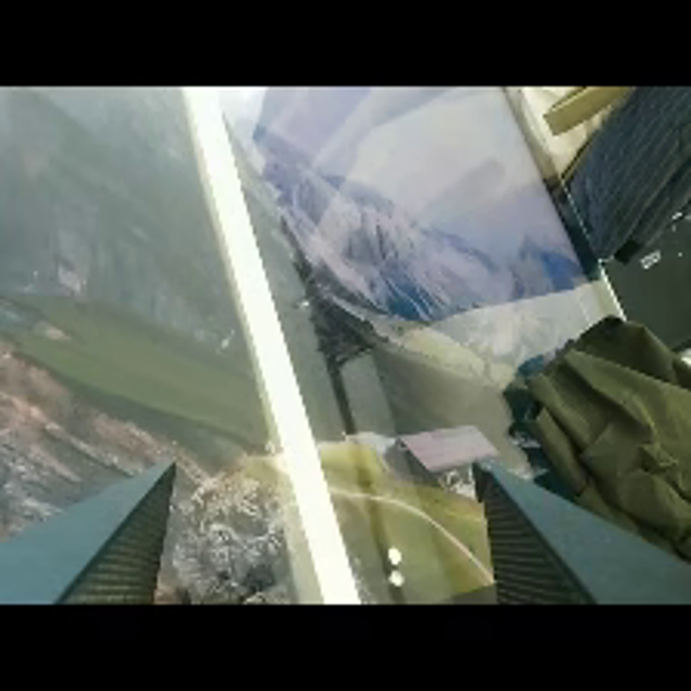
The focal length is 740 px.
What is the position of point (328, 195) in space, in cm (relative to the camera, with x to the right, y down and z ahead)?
(0.6, -14.8, 67.9)

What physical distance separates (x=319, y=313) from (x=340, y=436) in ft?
0.351

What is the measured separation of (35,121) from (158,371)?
7.67 inches

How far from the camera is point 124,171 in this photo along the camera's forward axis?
1.747 ft

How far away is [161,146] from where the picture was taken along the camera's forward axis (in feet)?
1.867

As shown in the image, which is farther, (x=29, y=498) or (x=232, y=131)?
(x=232, y=131)

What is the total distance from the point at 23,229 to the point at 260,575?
0.840ft

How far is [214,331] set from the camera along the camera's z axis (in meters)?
0.516

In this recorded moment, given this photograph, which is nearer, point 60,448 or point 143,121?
point 60,448

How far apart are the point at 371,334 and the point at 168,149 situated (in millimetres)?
220

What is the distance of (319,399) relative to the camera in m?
0.549

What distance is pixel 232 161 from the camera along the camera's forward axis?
616 millimetres

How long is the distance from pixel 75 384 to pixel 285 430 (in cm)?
15.0

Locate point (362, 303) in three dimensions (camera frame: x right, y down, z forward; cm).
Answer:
(3.5, -4.6, 63.7)

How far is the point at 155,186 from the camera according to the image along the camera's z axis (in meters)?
0.545

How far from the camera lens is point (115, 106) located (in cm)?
55.7

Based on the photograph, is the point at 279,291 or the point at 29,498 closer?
the point at 29,498

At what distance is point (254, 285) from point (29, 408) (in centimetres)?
21.0

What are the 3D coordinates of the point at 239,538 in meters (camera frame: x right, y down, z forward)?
(-0.050, 0.109, 0.448)

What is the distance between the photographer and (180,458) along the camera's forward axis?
449 millimetres

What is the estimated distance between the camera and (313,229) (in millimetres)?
642
